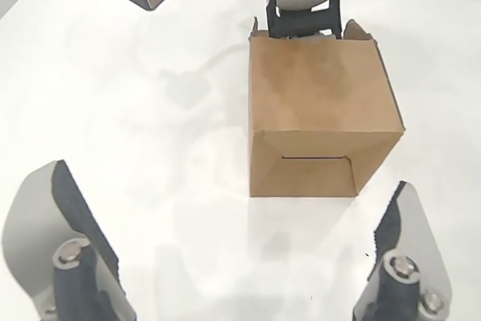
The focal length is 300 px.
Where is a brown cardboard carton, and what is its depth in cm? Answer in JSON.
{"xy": [326, 122], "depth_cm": 16.4}
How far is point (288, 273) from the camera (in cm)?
19.7
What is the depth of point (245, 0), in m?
0.356
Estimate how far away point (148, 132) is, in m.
0.258
